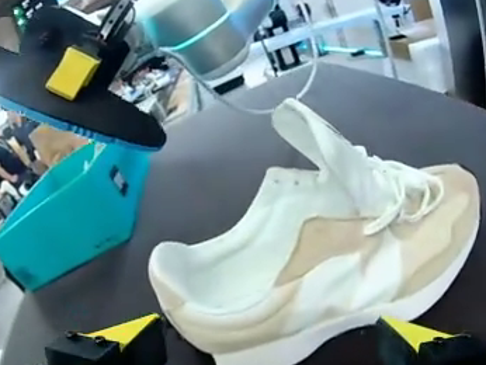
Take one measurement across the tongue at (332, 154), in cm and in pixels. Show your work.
Real span ≈ 9.1 cm
Edges: (281, 103), (385, 207)
Span in pixels = √((385 - 281)² + (207 - 103)²) = 147 px
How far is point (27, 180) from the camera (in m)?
2.261
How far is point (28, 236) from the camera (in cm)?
39.9
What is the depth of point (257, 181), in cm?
46.0
